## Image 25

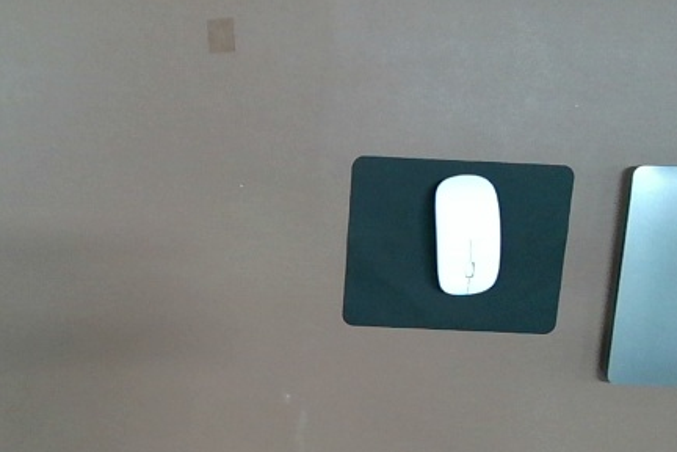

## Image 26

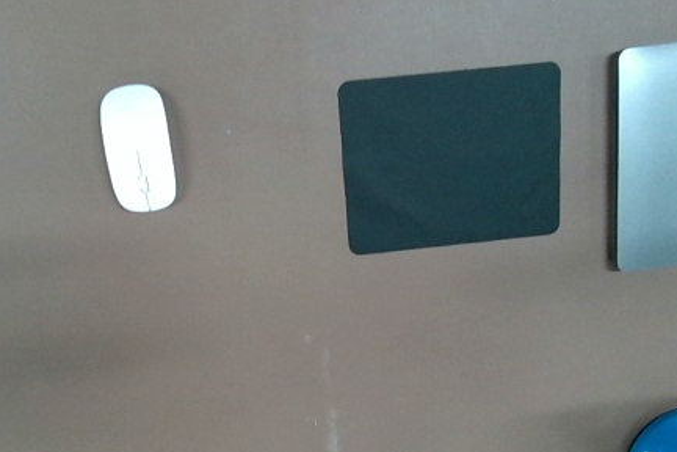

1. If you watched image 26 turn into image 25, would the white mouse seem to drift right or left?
right
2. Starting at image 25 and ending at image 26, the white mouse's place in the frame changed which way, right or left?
left
